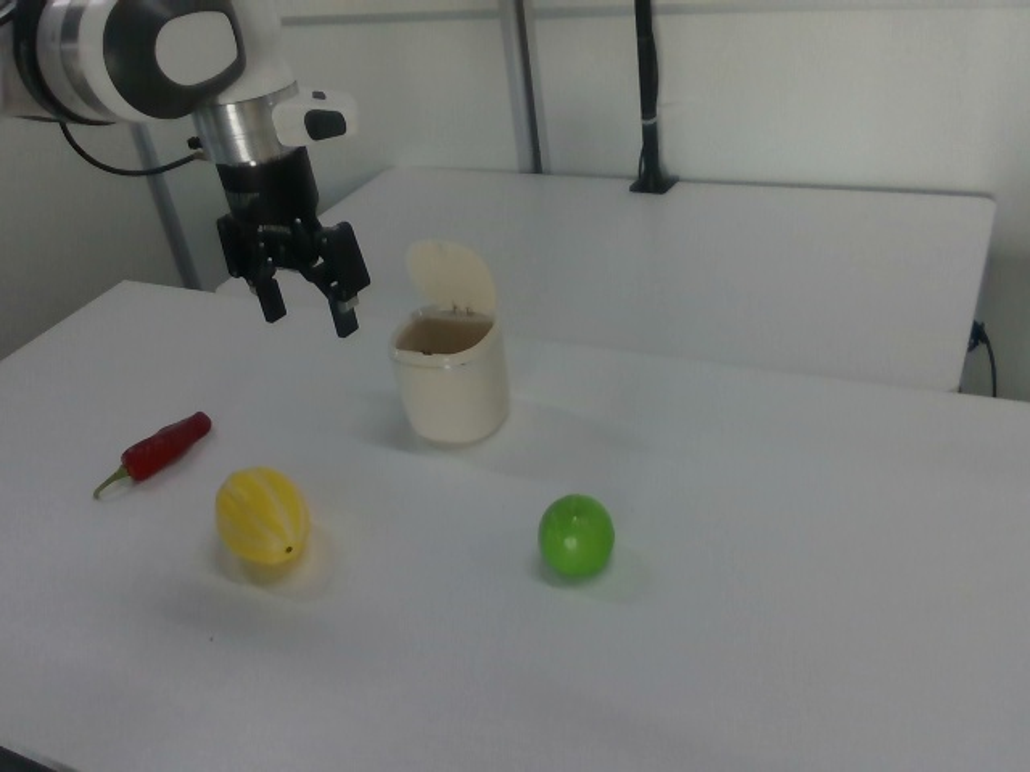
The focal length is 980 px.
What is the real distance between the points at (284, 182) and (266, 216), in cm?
3.2
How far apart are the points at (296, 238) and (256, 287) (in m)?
0.10
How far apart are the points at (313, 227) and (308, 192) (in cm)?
3.0
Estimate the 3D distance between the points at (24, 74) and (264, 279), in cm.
26.7
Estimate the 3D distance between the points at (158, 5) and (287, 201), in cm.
18.8
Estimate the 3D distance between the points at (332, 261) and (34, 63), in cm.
25.7
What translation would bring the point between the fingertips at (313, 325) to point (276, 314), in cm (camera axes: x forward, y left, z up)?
1.9, 3.9, 1.2
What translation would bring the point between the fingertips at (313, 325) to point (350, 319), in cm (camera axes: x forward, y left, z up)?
-4.2, -4.1, 0.3
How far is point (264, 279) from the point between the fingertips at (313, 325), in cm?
6.2
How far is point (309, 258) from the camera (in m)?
0.84
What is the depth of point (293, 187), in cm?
80.3
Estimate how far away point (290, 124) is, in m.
0.77
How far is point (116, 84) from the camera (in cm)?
65.7
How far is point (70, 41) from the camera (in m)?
0.66
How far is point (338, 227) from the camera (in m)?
0.81
